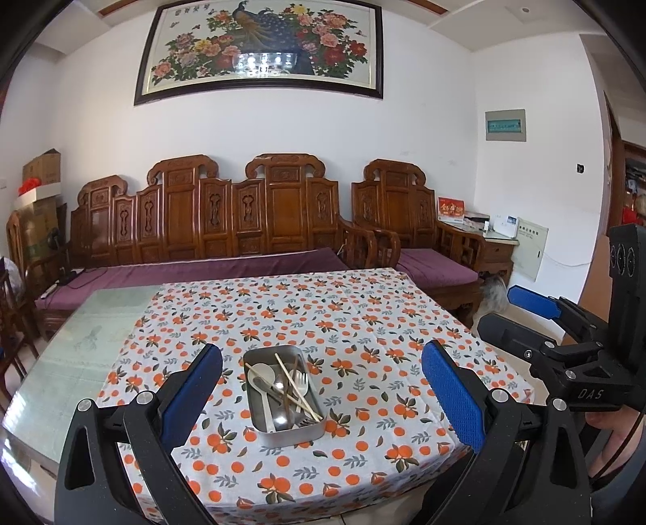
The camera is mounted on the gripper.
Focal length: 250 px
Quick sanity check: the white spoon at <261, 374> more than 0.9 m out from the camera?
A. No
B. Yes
A
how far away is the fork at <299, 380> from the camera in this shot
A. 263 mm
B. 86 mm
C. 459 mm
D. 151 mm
C
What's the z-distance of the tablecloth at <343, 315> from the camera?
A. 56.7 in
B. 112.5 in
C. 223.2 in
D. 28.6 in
D
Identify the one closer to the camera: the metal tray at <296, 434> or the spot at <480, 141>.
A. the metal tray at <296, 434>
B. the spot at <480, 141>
A
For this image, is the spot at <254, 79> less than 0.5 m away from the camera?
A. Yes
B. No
B
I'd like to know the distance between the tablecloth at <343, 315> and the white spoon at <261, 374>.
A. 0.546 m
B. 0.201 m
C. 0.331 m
C
